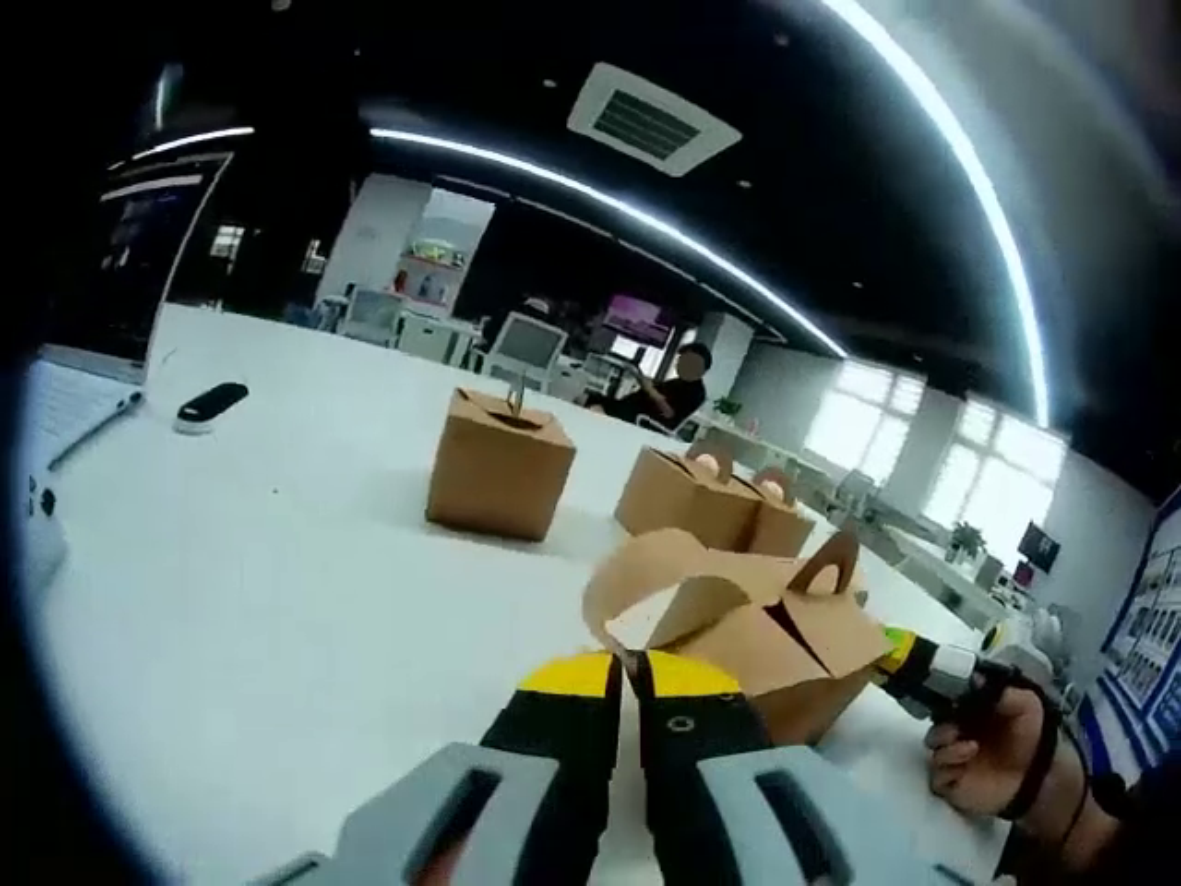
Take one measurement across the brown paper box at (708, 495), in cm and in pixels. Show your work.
Actual span: about 13.2 cm
Opposite edges: (627, 481), (756, 504)
Span in the image = sqrt((756 - 627)^2 + (504 - 481)^2) = 131 px
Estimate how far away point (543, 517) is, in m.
0.293
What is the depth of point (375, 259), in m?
3.542
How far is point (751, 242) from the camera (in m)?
3.130
